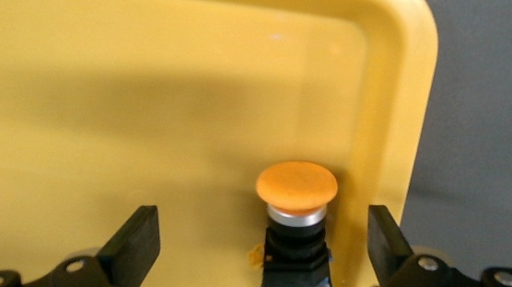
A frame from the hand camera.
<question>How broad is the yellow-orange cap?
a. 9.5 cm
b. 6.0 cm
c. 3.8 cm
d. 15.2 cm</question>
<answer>c. 3.8 cm</answer>
